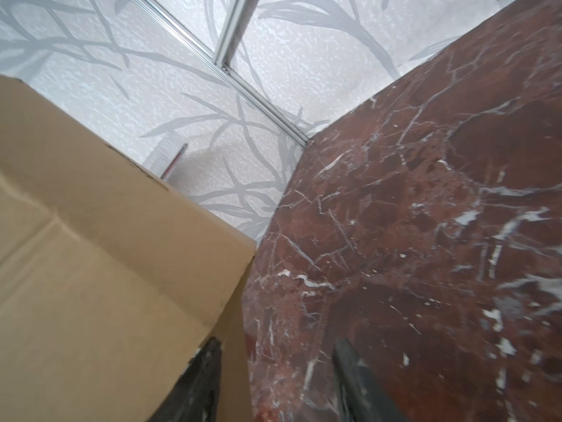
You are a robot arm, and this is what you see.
The estimated depth of pixel (115, 120) from the camera is 658 mm.
Pixel (175, 175) lies at roughly 720 mm from the camera.
The camera sees pixel (363, 389) at a depth of 67 mm.
Judging by eye, pixel (197, 395) is 66 mm from the camera.
Measured in 3D, the distance from pixel (197, 395) to pixel (443, 201) is 332 mm.
Measured from the camera, the closer of pixel (443, 201) and pixel (340, 378) is pixel (340, 378).
Taking depth into account, pixel (363, 389) and pixel (340, 378) are 19 mm apart.
